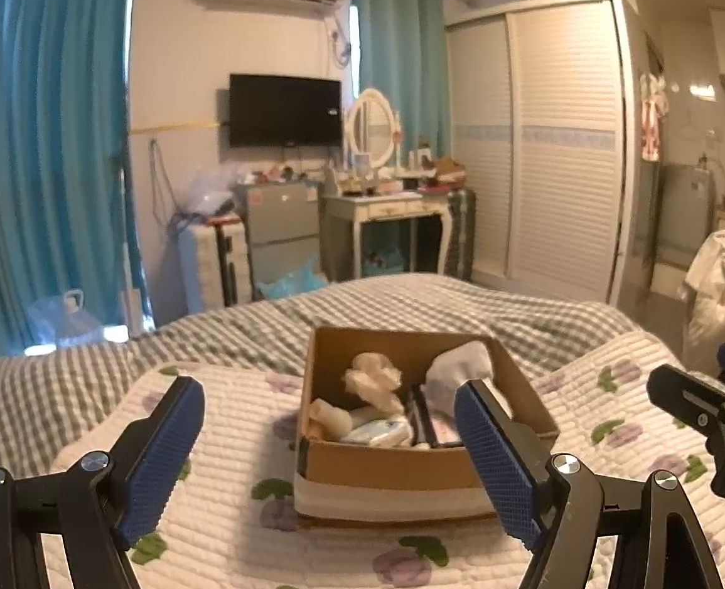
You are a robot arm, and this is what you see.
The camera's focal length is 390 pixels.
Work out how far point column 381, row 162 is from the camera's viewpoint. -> 249 cm.
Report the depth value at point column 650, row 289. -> 263 cm.
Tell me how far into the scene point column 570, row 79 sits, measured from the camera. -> 184 cm.
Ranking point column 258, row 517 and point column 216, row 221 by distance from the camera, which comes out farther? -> Point column 216, row 221.
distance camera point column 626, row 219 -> 183 cm.
